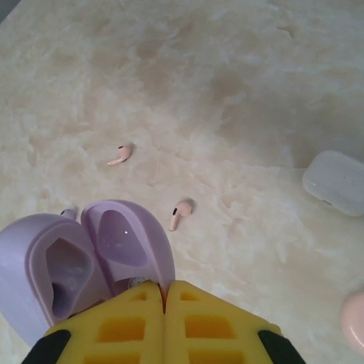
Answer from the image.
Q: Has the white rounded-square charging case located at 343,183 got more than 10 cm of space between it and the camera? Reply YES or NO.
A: YES.
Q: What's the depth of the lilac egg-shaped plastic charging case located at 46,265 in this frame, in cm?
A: 7.0 cm.
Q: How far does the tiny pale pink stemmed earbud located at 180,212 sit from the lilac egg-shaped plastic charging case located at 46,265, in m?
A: 0.231 m.
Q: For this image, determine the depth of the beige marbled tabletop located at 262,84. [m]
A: 0.338 m.
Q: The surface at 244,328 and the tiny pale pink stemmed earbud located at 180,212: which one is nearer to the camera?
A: The surface at 244,328.
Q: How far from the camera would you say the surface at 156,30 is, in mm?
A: 419 mm.
